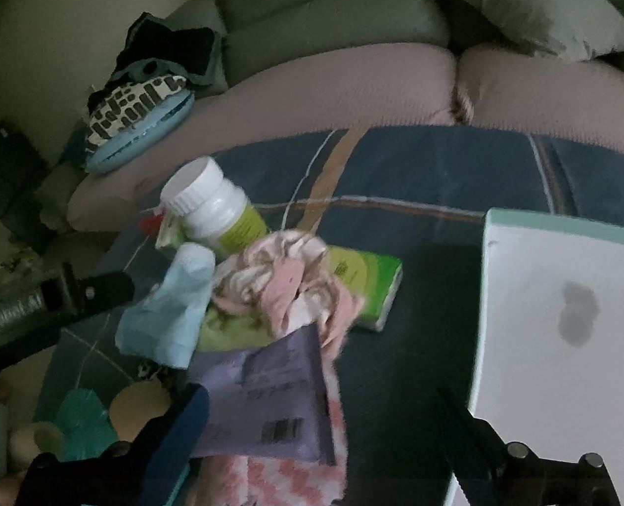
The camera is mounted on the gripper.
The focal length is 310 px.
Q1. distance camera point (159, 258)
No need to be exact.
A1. approx. 12 in

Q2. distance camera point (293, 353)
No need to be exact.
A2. approx. 5 in

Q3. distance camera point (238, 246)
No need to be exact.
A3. approx. 9 in

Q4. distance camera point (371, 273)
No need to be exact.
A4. approx. 7 in

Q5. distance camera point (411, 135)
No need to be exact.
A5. approx. 12 in

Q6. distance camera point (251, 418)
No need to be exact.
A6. approx. 5 in

